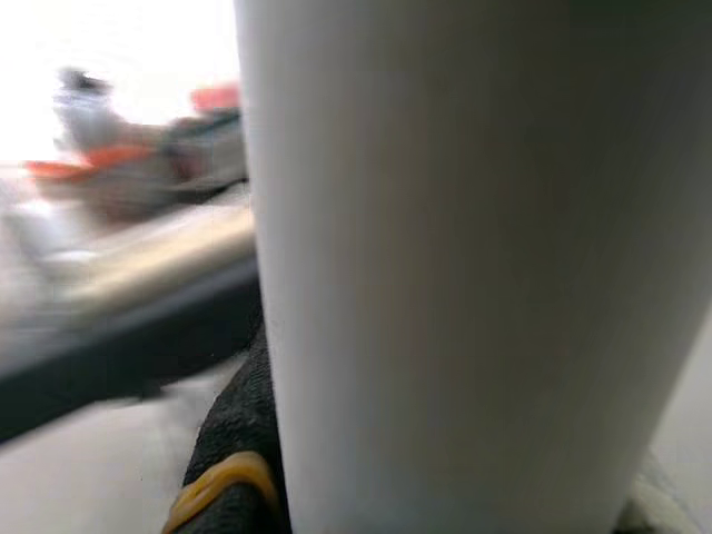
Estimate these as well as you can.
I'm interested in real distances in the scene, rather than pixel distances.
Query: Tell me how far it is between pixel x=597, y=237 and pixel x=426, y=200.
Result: About 0.017 m.
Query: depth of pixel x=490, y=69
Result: About 0.038 m.
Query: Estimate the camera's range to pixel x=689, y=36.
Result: About 0.037 m.
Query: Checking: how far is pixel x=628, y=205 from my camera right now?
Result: About 0.041 m.
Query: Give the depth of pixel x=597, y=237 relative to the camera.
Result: About 0.042 m.
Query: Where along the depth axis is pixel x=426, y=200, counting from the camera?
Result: About 0.042 m.
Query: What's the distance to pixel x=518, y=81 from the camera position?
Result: About 0.038 m.
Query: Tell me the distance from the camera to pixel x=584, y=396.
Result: About 0.050 m.
